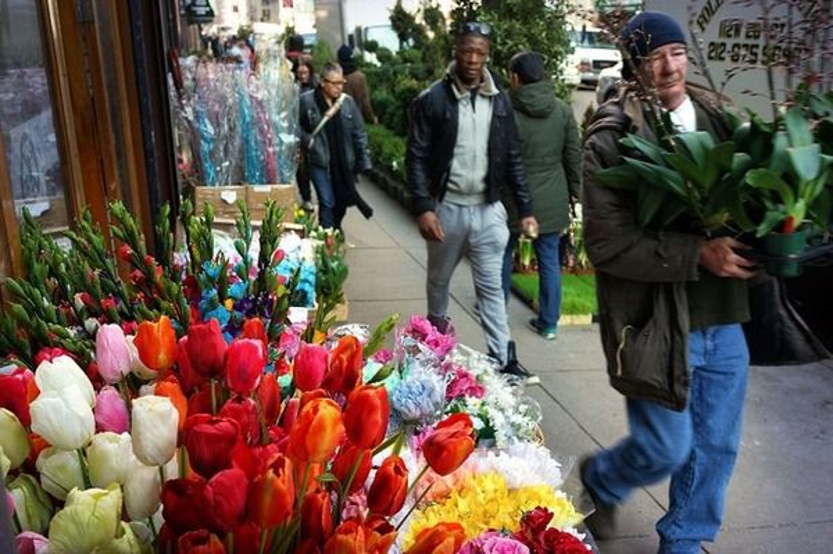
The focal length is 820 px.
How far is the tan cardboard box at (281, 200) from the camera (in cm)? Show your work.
Edge pixels: (246, 203), (298, 203)
Real size: about 33.4 cm
Apparent size = 298 - 246 = 52 px
Distance from the camera = focal length * real size / apparent size = 820 * 33.4 / 52 = 526.7 cm
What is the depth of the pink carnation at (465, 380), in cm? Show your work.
Edge pixels: (446, 390), (484, 390)
Real size: about 11.8 cm
Apparent size = 484 - 446 = 38 px
Distance from the camera = focal length * real size / apparent size = 820 * 11.8 / 38 = 254.6 cm
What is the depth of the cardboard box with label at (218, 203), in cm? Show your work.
Edge pixels: (194, 199), (245, 198)
Real size: about 32.4 cm
Apparent size = sqrt((245 - 194)^2 + (199 - 198)^2) = 51 px
Distance from the camera = focal length * real size / apparent size = 820 * 32.4 / 51 = 520.9 cm
